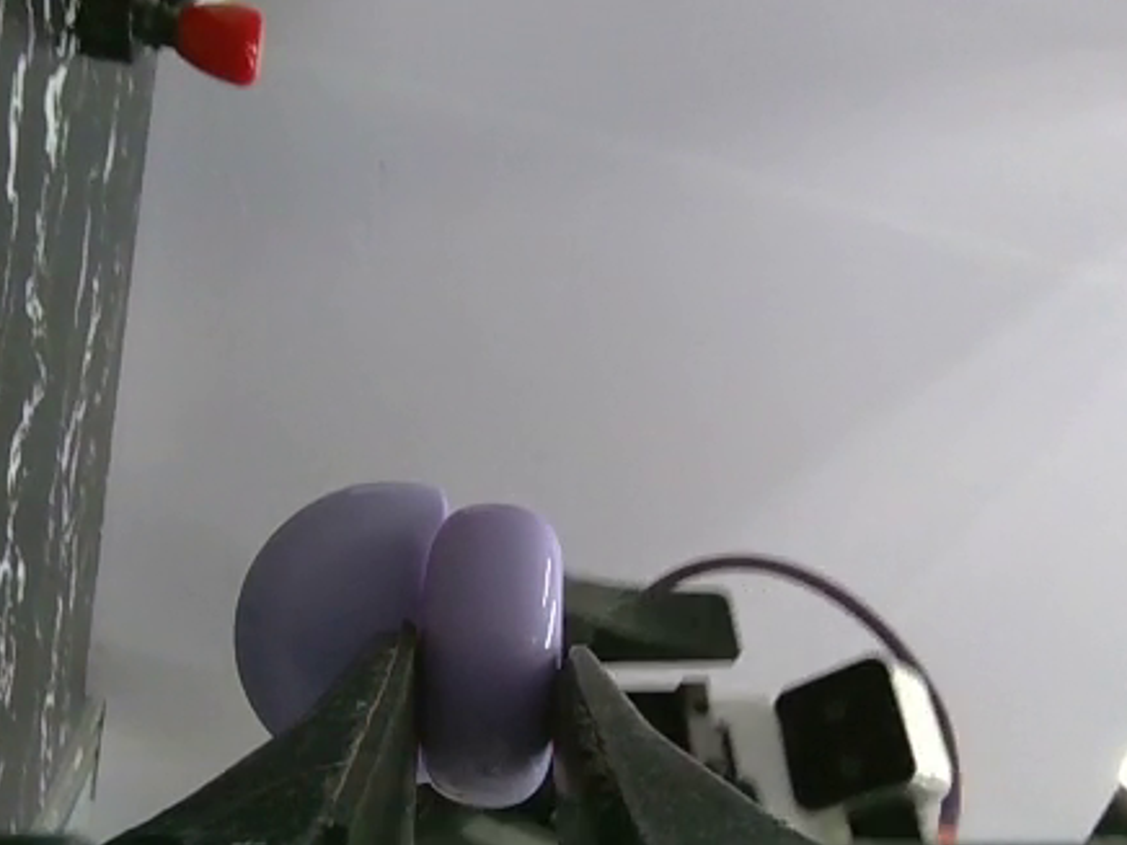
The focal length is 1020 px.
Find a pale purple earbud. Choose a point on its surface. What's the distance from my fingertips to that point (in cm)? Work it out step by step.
Where the fingertips would meet: at (483, 660), depth ~ 14.9 cm
Pale purple earbud: at (489, 621), depth ~ 13.7 cm
Forward = object depth - fingertip depth = 13.7 - 14.9 = -1.2 cm
Right of the fingertips ~ 0.1 cm
Down from the fingertips ~ -0.7 cm
Total distance = sqrt(forward**2 + right**2 + down**2) = sqrt((-1.2)**2 + 0.1**2 + (-0.7)**2) = 1.4 cm
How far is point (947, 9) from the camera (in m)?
0.74
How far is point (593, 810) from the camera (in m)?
0.09
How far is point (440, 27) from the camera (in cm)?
69.1
